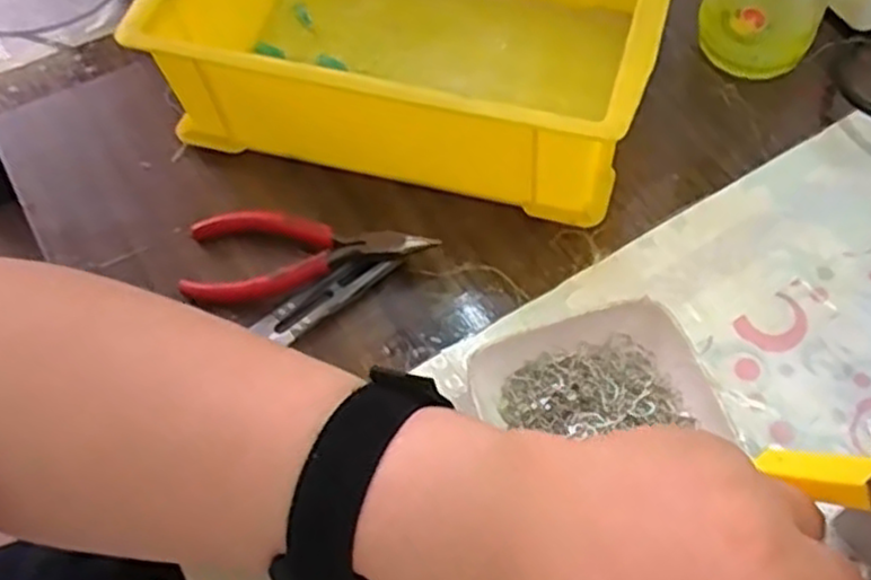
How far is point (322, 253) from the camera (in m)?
0.385
